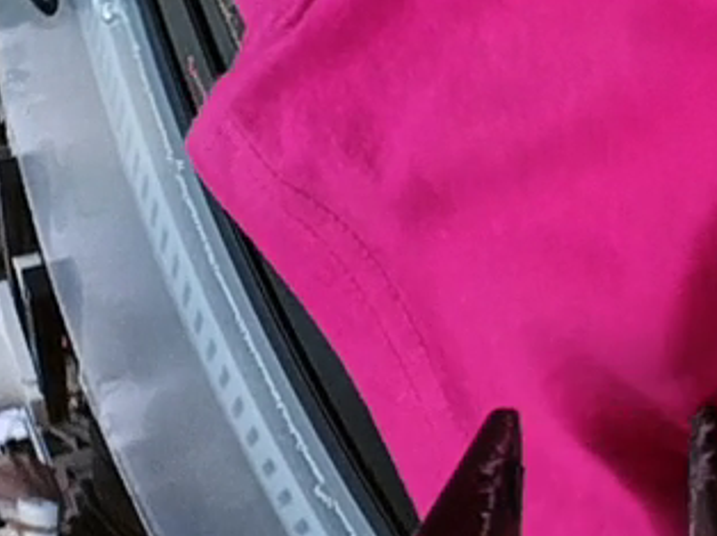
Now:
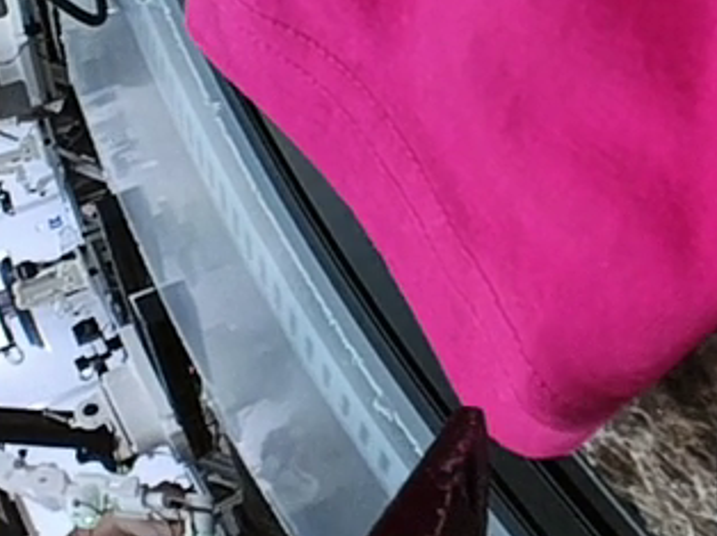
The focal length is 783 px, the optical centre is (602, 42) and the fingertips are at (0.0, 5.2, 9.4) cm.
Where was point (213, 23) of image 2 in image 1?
[222, 164]
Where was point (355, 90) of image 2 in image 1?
[368, 266]
